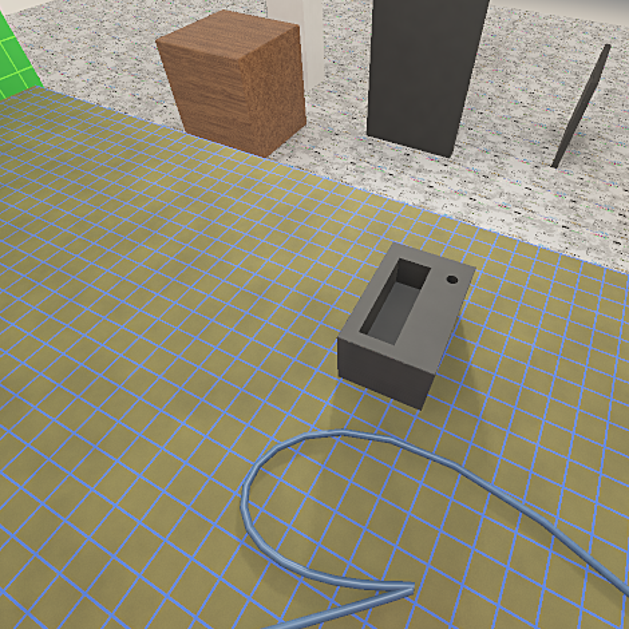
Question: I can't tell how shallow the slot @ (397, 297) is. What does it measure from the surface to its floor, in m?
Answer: 0.031

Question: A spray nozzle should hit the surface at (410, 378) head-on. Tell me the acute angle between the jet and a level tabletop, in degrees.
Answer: 0

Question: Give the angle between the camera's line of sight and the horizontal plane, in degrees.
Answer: 51

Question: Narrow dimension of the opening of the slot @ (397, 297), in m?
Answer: 0.029

